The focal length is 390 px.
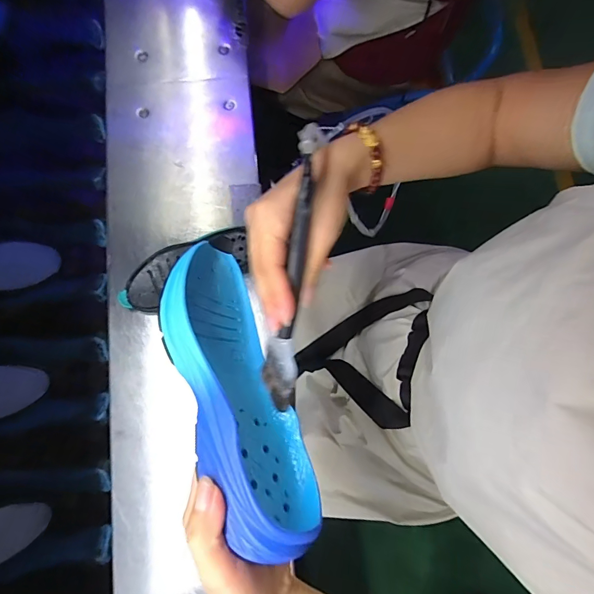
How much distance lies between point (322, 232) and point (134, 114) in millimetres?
526

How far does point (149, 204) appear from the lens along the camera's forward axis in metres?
0.60

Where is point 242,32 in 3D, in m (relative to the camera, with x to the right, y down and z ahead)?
(-0.096, -0.469, 0.679)

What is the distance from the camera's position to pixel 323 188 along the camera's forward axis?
0.881ft

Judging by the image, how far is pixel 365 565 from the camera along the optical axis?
3.842ft

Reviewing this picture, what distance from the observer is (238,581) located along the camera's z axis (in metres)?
0.22

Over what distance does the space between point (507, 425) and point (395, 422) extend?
0.725ft

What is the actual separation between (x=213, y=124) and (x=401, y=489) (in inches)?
24.13

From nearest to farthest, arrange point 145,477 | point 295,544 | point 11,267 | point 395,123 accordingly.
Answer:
1. point 295,544
2. point 395,123
3. point 145,477
4. point 11,267

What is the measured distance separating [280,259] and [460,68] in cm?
107.2

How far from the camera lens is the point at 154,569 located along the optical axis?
20.33 inches

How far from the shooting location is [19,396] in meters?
0.58

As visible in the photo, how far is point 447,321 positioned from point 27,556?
2.163 ft

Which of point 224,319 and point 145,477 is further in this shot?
point 145,477

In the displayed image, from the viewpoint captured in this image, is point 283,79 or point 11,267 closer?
point 11,267

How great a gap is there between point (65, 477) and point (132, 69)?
66.9 centimetres

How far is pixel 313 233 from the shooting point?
268 mm

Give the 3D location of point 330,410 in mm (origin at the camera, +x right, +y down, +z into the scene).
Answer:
(50, 169, 584)

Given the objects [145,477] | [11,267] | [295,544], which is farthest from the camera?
[11,267]

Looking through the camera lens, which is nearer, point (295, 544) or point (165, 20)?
point (295, 544)

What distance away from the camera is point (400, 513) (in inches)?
20.59

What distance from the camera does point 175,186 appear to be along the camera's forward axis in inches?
23.94

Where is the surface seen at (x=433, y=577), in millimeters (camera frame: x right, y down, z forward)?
(393, 811, 1144)
